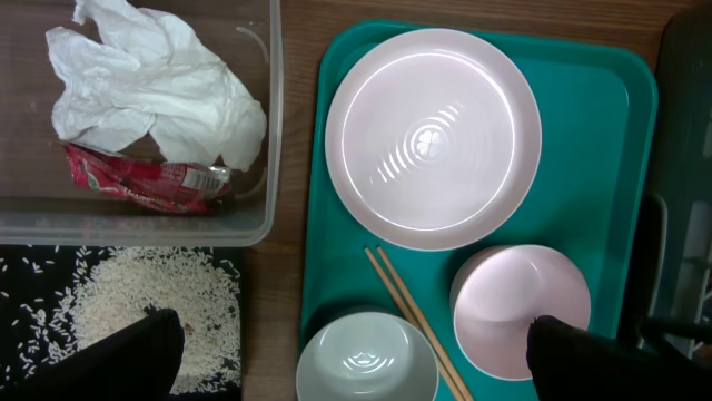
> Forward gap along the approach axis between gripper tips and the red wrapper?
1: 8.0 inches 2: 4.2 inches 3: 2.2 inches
1
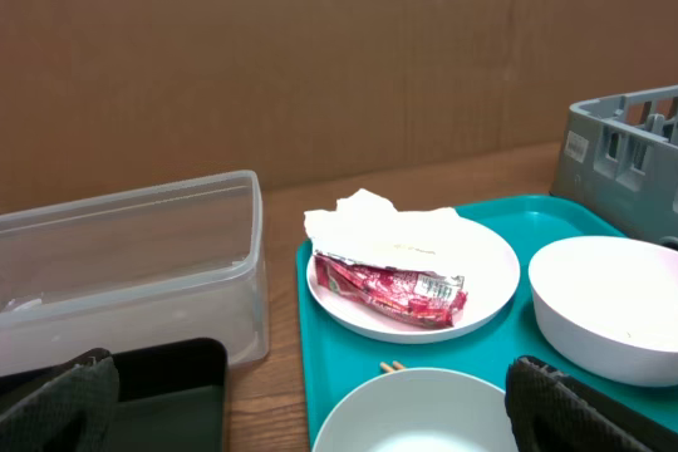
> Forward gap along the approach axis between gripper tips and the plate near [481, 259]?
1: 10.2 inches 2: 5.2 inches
1
